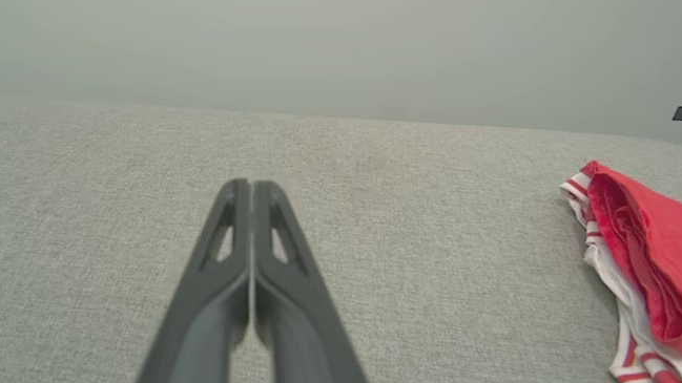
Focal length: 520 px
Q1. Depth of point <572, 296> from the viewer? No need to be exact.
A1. 317 millimetres

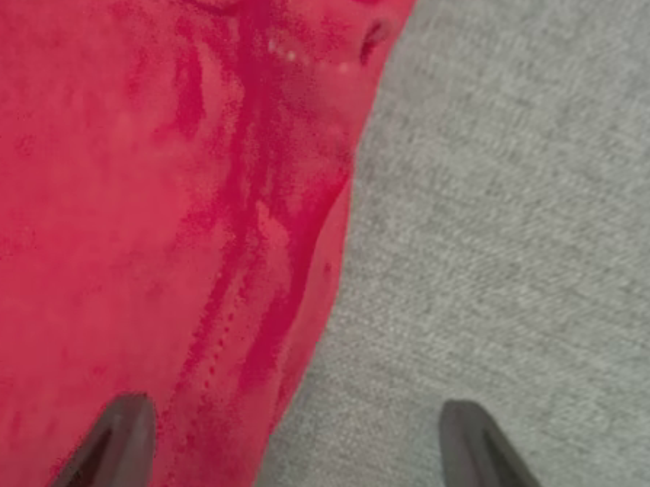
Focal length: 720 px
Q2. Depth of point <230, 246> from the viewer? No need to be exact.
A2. 118 millimetres

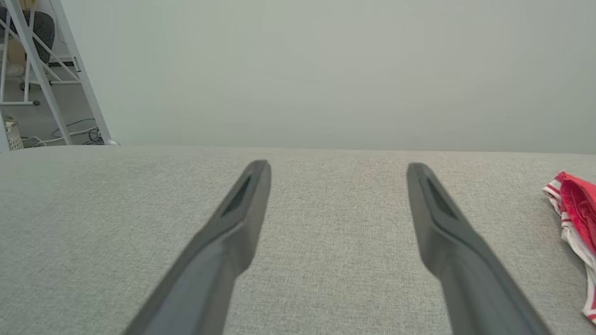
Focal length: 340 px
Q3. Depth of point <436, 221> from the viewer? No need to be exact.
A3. 83 millimetres

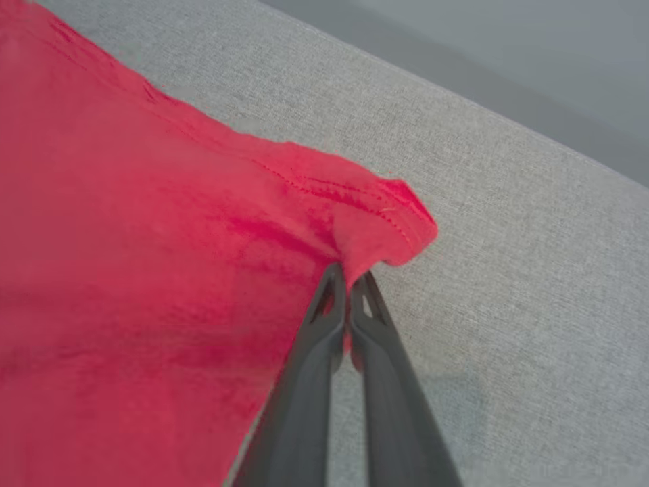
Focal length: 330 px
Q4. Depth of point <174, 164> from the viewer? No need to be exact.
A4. 163 millimetres

